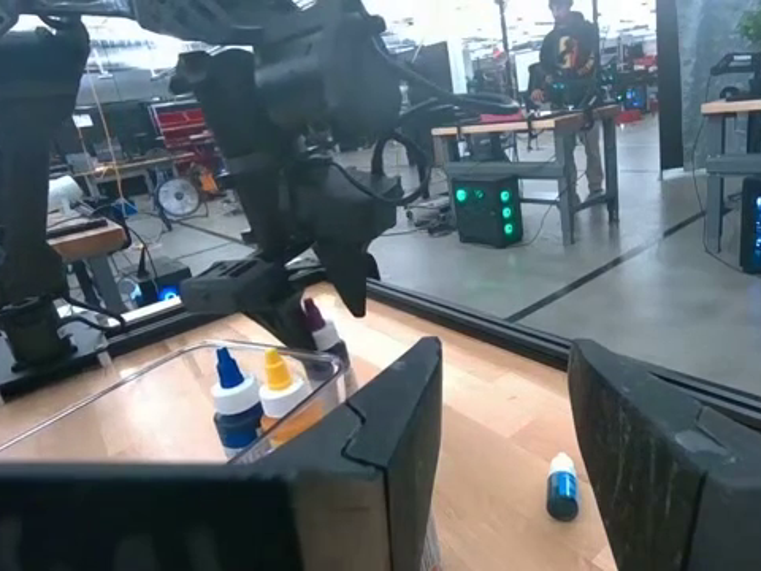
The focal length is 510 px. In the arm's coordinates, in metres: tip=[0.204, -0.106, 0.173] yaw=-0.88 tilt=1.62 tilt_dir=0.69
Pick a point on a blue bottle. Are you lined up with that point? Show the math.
Blue bottle: pixel (560, 486)
Going straight down, the gripper lands: below the picture
Error right in the picture ≈ 0.027 m
Error up in the picture ≈ 0.158 m
Picture right, in the arm's axes = (cos(yaw), sin(yaw)) = (cos(-0.88), sin(-0.88)) = (0.637, -0.771)
Picture up, in the arm's axes = (-sin(yaw), cos(yaw)) = (0.771, 0.637)
Move = error right * picture right + error up * picture up = 0.027 * (0.637, -0.771) + 0.158 * (0.771, 0.637) = (0.139, 0.080) m
Target = tip + move = (0.204, -0.106) + (0.139, 0.080) = (0.343, -0.026) m
Distance to move = sqrt(0.139^2 + 0.080^2) = 0.160 m
Lined up (within 0.02 m)? 0.160 >= 0.02, so no
